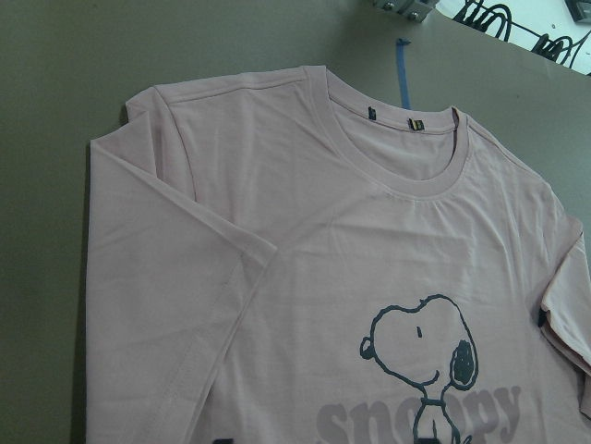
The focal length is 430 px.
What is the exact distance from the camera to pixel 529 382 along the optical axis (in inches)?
15.70

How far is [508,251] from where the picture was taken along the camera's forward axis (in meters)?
0.433

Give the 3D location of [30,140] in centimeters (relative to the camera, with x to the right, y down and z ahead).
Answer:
(-15.9, -5.0, 25.6)

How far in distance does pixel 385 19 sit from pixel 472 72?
12.5 cm

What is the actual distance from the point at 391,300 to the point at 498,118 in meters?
0.275

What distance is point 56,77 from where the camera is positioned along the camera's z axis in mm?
273

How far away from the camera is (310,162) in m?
0.348

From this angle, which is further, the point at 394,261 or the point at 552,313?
the point at 552,313

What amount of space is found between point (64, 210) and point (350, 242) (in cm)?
20.4

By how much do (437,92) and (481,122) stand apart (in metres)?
0.067

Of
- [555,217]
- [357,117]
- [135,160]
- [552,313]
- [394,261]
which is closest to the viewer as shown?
[135,160]

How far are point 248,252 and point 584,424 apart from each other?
38.2 cm

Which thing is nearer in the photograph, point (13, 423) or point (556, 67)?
point (13, 423)

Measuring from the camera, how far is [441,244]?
392 millimetres

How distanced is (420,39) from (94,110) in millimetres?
343

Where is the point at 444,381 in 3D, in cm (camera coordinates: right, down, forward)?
(12.2, 12.9, 35.3)

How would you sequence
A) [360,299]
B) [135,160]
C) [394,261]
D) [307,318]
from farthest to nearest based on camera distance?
1. [394,261]
2. [360,299]
3. [307,318]
4. [135,160]

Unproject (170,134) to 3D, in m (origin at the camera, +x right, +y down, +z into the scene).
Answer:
(-0.087, -0.062, 0.298)

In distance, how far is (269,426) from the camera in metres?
0.276

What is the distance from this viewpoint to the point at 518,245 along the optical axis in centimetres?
44.3

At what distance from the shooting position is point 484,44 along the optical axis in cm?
51.6

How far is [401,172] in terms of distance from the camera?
0.393m

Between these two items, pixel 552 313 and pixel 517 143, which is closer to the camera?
pixel 552 313
